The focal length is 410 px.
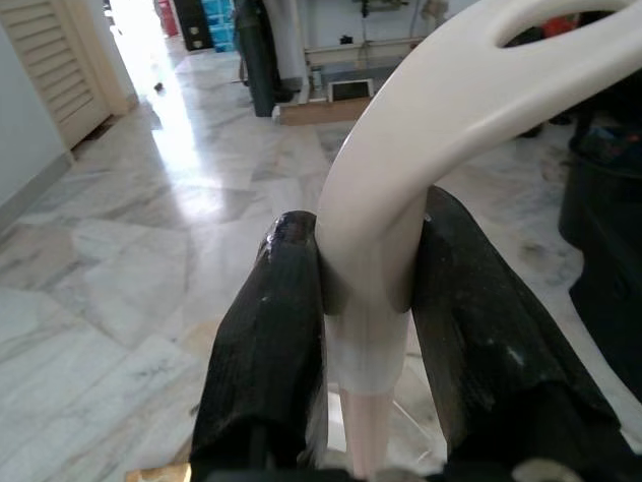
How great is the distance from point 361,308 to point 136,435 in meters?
0.953

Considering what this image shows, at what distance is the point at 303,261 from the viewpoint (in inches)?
2.83

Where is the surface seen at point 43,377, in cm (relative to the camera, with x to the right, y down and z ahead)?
(-67.2, 33.1, 99.6)

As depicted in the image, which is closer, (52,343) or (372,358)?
(372,358)

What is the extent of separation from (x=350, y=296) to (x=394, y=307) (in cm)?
1.1

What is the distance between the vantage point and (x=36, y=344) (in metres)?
1.085

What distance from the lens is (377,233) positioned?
2.67 inches

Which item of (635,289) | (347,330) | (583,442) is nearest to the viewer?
(583,442)

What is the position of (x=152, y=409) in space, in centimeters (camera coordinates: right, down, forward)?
(-36.7, 36.7, 89.9)

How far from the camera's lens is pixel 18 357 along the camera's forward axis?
41.62 inches

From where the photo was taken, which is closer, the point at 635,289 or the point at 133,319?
the point at 635,289

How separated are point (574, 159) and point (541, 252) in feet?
0.866

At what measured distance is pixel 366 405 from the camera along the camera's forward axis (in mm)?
120

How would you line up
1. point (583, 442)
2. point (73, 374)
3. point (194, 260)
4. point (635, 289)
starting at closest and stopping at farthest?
point (583, 442) < point (635, 289) < point (73, 374) < point (194, 260)

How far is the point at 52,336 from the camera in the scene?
1.101 meters

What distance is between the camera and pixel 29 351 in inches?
42.05

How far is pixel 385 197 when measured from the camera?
0.063 meters

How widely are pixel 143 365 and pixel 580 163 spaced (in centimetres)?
120.5

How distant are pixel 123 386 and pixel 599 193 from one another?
4.032 feet

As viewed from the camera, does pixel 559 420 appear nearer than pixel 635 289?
Yes

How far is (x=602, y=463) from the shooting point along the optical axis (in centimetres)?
6.8

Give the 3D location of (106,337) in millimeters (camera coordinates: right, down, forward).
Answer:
(-563, 251, 1078)

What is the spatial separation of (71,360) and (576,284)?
1.264 metres
